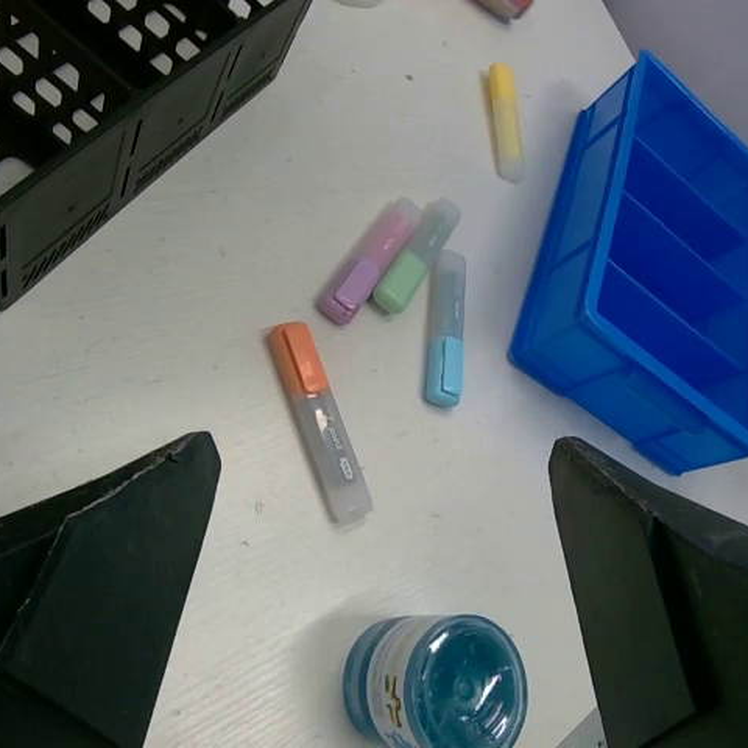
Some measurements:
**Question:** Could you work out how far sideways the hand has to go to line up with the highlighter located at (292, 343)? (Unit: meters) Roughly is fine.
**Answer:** Left 0.06 meters

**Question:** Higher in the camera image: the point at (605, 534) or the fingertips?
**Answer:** The fingertips

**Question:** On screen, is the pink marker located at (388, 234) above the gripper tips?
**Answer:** Yes

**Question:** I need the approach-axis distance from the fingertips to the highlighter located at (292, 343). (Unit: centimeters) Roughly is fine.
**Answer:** Approximately 15 centimeters

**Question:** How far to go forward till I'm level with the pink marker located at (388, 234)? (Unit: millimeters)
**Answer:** Approximately 258 millimeters

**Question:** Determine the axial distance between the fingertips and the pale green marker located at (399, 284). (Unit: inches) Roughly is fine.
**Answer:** Approximately 9 inches

